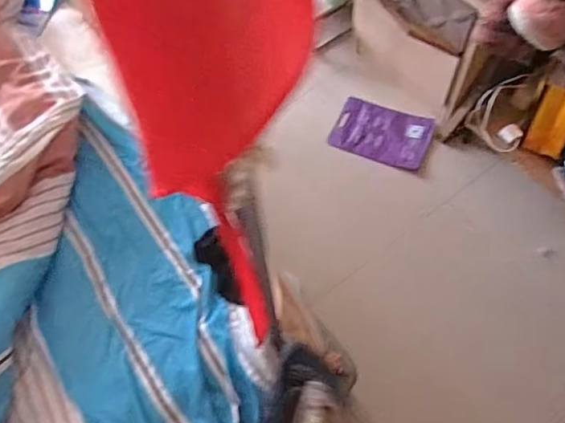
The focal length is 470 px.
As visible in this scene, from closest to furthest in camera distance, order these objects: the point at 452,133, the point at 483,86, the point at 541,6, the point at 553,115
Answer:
the point at 541,6 < the point at 553,115 < the point at 483,86 < the point at 452,133

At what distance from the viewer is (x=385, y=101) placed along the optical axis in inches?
66.38

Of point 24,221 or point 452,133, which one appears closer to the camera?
point 24,221

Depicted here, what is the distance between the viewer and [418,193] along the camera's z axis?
1557 mm

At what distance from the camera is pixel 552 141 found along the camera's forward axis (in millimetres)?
1225

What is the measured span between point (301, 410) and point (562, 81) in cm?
110.9

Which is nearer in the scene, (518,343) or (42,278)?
(42,278)

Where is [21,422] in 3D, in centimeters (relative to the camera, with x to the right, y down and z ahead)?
(-40.6, 32.9, 73.2)

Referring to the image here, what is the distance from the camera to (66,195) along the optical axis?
0.884 metres

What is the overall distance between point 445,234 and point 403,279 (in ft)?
0.737

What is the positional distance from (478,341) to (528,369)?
159mm

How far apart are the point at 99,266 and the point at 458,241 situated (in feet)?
3.649

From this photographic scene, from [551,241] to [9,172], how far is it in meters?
1.328

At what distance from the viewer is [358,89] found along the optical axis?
1.714 meters

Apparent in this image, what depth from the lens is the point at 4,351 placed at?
0.752 m

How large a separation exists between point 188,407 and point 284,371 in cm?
29.9

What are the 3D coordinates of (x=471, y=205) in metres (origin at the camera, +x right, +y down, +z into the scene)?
(0.582, -0.017, 1.449)

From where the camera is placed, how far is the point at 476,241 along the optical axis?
4.819ft

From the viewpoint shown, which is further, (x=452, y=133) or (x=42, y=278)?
(x=452, y=133)

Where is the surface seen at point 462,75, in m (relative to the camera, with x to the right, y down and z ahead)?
(0.498, -0.376, 1.304)

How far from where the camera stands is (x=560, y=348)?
1320 millimetres

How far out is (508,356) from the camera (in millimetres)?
1429

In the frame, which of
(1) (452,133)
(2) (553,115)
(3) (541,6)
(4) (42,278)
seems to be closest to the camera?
(3) (541,6)
